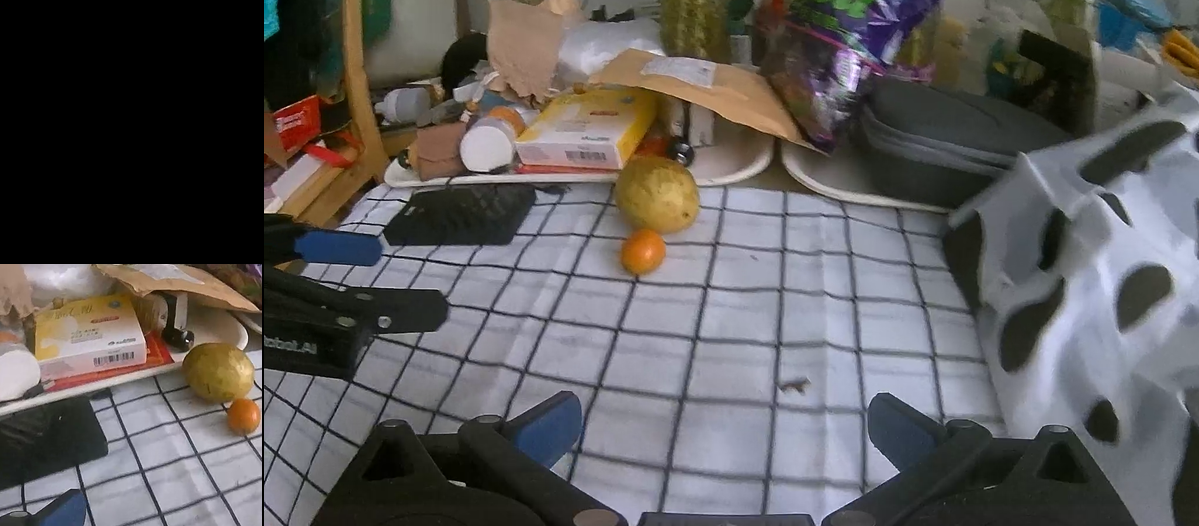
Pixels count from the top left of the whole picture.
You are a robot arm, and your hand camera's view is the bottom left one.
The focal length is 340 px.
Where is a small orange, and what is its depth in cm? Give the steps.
Location: (242, 416)
Edge pixels: (244, 398), (244, 436)
Span in pixels = 436 - 398 = 38 px
True span ≈ 3.2 cm
Distance from the camera = focal length * true span / span in pixels = 340 * 3.2 / 38 = 28.6 cm
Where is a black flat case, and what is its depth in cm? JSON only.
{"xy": [19, 449], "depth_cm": 25.5}
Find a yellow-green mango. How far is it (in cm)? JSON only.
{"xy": [217, 378], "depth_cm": 28.2}
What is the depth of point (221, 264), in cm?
39.6
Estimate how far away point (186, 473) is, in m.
0.257
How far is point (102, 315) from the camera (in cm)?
34.8
